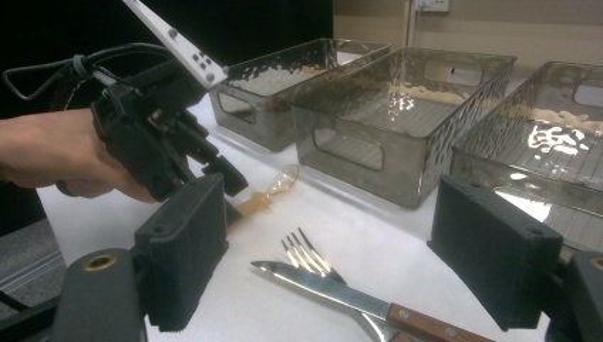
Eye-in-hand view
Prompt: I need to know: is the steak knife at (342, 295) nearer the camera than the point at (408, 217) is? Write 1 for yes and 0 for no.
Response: 1

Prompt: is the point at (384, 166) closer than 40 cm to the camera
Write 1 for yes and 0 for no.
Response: 1

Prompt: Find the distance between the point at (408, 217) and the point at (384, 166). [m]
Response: 0.052

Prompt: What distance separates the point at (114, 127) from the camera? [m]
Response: 0.206

